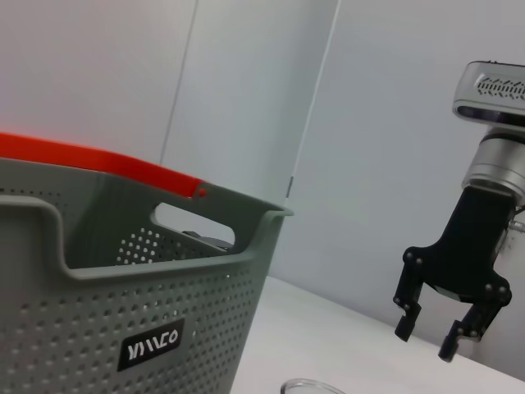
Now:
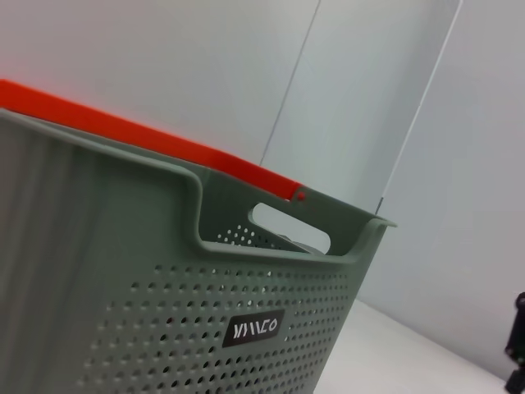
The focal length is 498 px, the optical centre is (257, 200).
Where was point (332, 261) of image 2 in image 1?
[229, 262]
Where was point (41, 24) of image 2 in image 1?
out of view
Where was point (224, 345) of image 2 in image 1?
[120, 369]
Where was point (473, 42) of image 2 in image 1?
[360, 17]
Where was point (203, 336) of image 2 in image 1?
[93, 365]
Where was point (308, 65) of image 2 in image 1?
[198, 54]
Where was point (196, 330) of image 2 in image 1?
[83, 361]
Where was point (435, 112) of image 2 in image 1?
[332, 90]
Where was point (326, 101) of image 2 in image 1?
[222, 89]
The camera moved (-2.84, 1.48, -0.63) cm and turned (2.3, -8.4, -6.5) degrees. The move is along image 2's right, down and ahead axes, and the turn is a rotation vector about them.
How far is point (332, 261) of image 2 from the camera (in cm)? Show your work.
Match in image 1: (229, 262)
Lens distortion: small
Without the rotation = (229, 262) rotated by (-2.3, 8.4, 6.5) degrees = (294, 283)
Disparity in x = 294 - 332 = -38 px
Pixels from centre = 294 - 257 = 37 px
Depth = (focal length · move right - pixels from centre · move ahead) / disparity = (498 · (-2.84) - 37 · (-0.63)) / (-38) = (-1414.32 - (-23.31)) / (-38) = -1391.01 / (-38) = 36.6 cm
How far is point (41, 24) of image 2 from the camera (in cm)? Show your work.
Match in image 1: out of view, so can't triangulate
Estimated depth ≈ 42.5 cm
